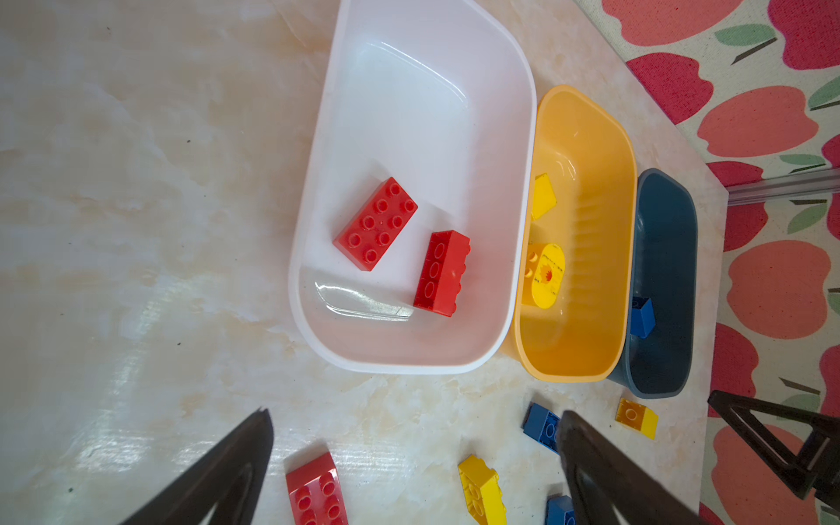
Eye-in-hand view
Does nudging the blue brick at [540, 423] toward the left edge of the picture mean closing in on the long red studded plastic brick at [365, 239] sideways?
A) no B) yes

B) yes

From the camera's view, the space between the blue brick at [540, 423] and the long red studded plastic brick at [365, 239] lies on which side of the long red studded plastic brick at [365, 239], right or left?
A) left B) right

B) right

